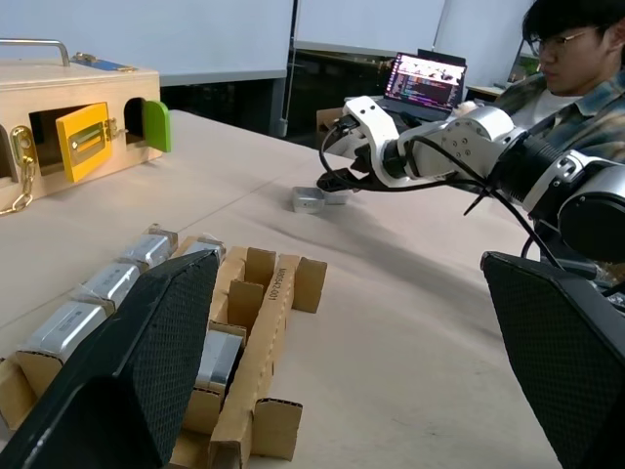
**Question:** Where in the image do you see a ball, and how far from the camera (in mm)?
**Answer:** Not found

**Question:** Where in the image can you see a person?
**Answer:** x=575, y=68

**Question:** Determine whether the point at x=389, y=298 is positioned at a distance of less than 300mm from the camera. Write 1 for yes and 0 for no.
**Answer:** 0

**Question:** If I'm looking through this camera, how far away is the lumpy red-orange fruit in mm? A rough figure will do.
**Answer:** No lumpy red-orange fruit visible

**Question:** What is the distance between the camera and the point at x=478, y=426 in mm? A rough figure will do.
**Answer:** 252

